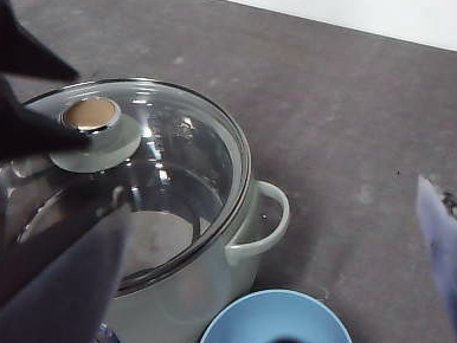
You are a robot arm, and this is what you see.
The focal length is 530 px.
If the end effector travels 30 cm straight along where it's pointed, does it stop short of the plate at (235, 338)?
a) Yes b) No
b
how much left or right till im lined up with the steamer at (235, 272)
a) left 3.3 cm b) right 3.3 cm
a
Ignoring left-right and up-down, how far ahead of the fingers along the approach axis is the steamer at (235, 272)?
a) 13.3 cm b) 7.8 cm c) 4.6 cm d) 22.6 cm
d
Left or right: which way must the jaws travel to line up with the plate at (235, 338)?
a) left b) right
a
